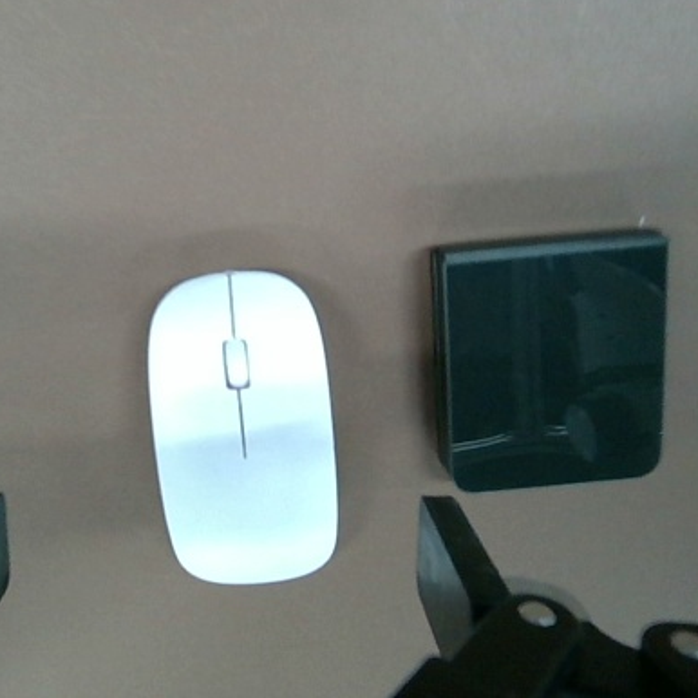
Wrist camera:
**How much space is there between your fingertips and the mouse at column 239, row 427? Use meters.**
0.058

